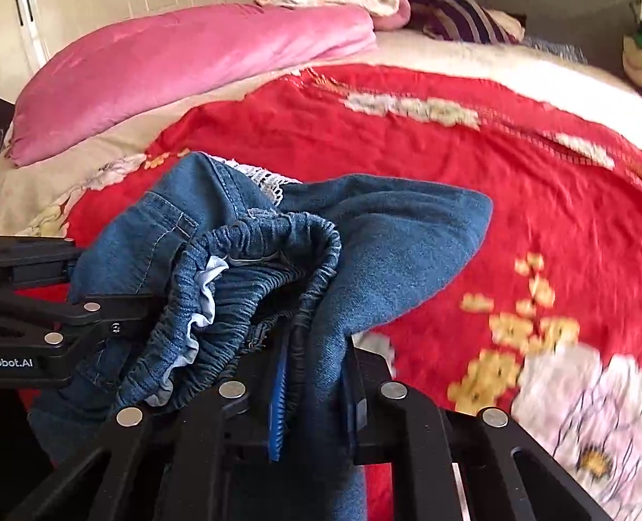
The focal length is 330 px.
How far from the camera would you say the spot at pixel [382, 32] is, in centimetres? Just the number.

117.3

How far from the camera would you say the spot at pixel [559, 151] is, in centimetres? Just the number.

32.6

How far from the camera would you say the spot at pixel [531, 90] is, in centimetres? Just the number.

54.7

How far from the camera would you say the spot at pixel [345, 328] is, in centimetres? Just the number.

10.7

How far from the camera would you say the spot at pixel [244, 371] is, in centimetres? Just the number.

8.7

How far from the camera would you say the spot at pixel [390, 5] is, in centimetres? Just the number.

104.6

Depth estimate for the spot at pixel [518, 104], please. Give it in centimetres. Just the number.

45.4

